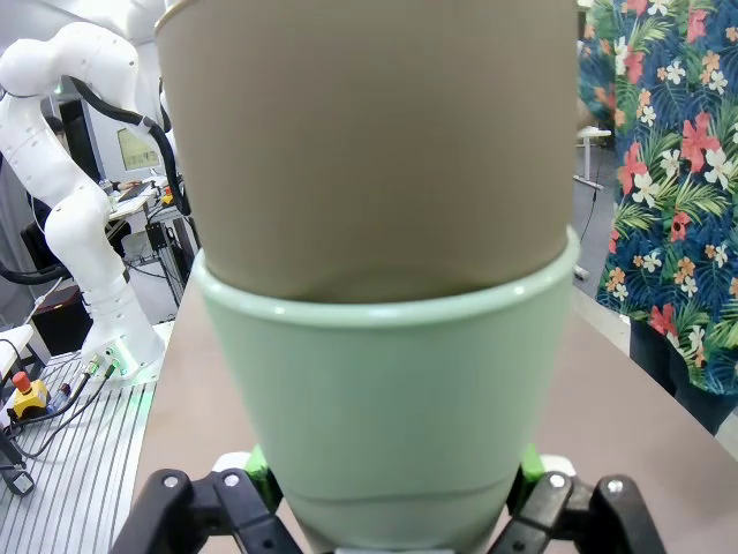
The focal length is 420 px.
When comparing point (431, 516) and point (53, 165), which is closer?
point (431, 516)

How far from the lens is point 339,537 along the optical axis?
91 mm

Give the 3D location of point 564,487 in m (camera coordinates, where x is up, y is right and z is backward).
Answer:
(-0.049, 0.049, -0.088)

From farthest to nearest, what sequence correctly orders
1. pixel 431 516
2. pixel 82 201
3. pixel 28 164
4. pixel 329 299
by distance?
1. pixel 82 201
2. pixel 28 164
3. pixel 431 516
4. pixel 329 299

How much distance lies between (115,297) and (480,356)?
86.4 centimetres

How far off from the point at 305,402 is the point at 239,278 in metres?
0.023

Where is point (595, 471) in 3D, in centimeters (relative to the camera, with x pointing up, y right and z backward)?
(-17.1, 21.4, -32.5)

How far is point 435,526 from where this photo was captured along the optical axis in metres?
0.085

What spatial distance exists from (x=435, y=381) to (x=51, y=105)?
23.062 feet

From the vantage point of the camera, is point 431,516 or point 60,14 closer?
point 431,516

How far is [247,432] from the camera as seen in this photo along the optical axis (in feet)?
1.456

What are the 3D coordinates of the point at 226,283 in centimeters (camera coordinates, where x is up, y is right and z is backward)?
(0.1, -2.4, -6.6)

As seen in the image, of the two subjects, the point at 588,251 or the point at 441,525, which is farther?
the point at 588,251

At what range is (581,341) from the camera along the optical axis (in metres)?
0.490

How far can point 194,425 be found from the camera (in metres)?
0.460

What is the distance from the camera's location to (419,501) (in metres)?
0.079

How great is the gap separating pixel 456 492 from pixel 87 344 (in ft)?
3.126

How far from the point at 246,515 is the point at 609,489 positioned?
0.285ft

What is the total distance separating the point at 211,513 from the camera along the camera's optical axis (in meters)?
0.087

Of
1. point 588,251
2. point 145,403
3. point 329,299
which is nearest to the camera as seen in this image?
point 329,299

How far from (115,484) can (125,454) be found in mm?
68

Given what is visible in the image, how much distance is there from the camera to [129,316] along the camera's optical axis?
2.538 ft

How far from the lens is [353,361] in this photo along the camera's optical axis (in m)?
0.061
